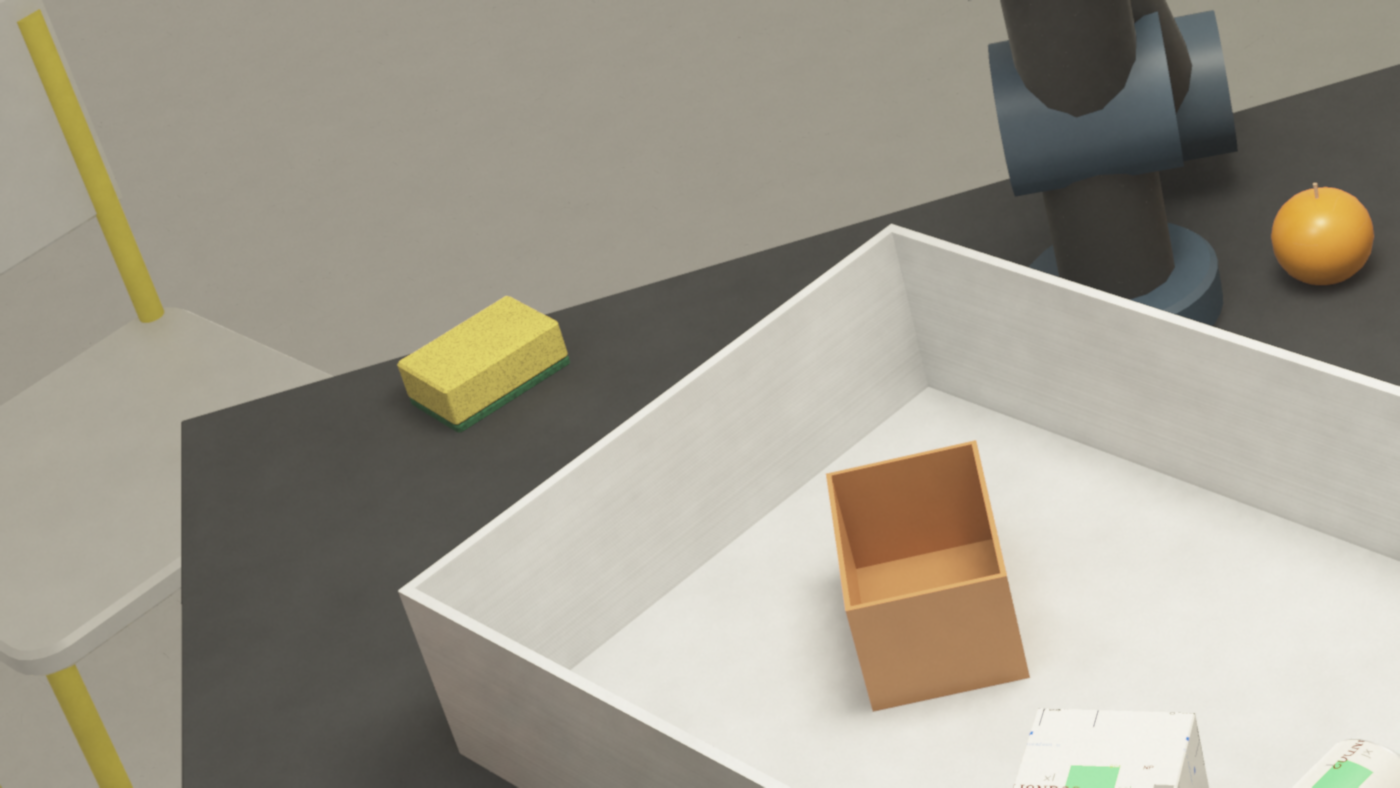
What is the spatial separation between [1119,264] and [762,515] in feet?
0.884

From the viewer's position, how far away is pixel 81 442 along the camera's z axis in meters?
2.806

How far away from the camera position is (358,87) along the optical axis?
438.5 cm

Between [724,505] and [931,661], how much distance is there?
0.210 m

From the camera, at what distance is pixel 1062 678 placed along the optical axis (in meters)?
1.534

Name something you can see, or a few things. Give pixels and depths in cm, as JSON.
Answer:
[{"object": "sponge", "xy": [483, 363], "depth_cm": 187.8}]

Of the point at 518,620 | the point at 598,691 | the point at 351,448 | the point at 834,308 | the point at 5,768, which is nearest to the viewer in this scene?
the point at 598,691

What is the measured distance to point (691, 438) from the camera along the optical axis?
65.24 inches

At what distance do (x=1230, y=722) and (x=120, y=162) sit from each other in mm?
3166

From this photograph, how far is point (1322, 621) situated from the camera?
152.1 cm

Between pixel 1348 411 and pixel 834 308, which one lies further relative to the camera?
pixel 834 308

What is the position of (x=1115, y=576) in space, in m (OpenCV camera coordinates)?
(0.233, 0.103, 1.594)

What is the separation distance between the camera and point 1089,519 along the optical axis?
164.1 cm

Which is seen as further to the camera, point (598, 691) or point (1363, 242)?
point (1363, 242)

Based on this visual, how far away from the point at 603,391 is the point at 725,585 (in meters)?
0.251

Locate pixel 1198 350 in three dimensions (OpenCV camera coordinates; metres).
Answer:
(0.277, -0.024, 1.573)

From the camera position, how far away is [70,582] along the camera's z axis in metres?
2.607

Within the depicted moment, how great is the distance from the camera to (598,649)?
165.1 centimetres
